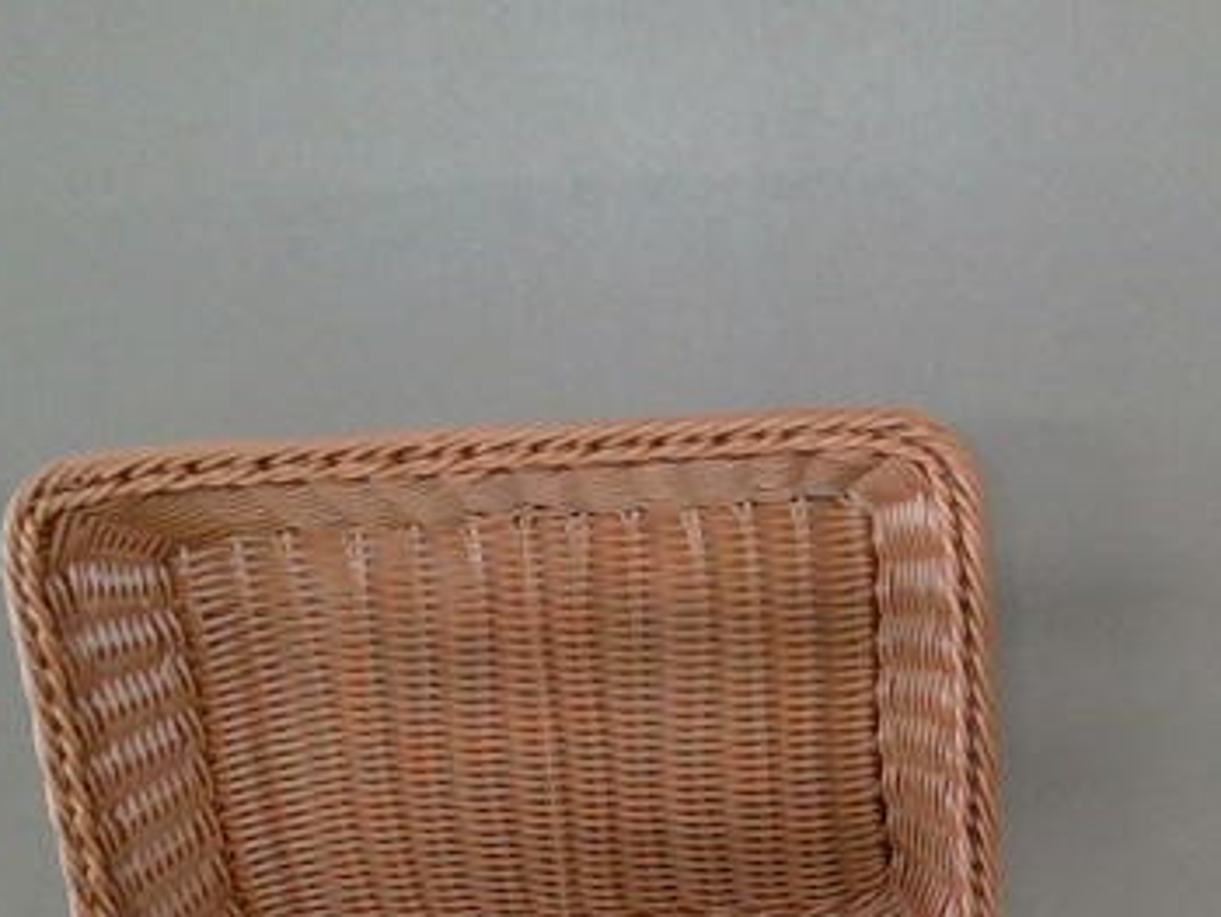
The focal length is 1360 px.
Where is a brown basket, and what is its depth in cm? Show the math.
Pixel: (504, 744)
Opposite edges: (46, 775), (990, 719)
Span in the image = sqrt((990 - 46)^2 + (775 - 719)^2) = 946 px
Actual span ≈ 34.5 cm
Depth = focal length * actual span / span in the image = 1360 * 34.5 / 946 = 49.6 cm
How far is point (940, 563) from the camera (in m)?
0.495
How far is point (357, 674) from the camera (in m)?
0.541
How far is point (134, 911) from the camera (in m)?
0.513
